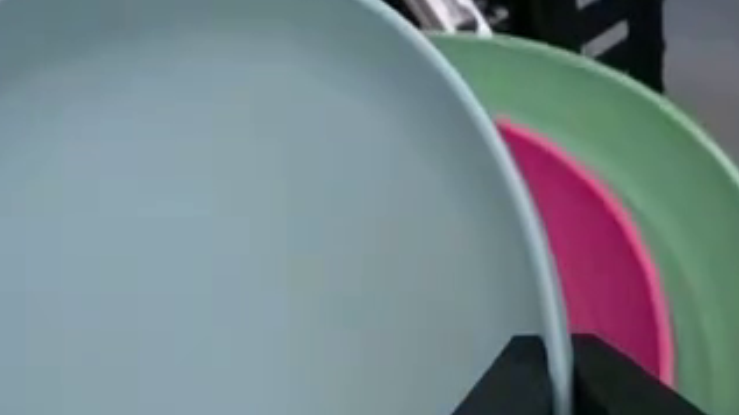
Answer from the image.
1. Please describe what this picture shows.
The picture shows a close view of a large grey-blue plate at the dark fingers of a gripper, with a magenta plate and a green plate behind it and a black slotted object in the background.
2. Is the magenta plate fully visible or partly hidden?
The magenta plate is partly hidden.
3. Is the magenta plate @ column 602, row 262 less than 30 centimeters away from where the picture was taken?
yes
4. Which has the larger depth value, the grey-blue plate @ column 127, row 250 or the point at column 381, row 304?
the grey-blue plate @ column 127, row 250
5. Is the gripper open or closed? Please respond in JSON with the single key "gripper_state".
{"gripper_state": "closed"}
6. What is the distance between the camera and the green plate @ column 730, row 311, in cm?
~16.1 centimeters
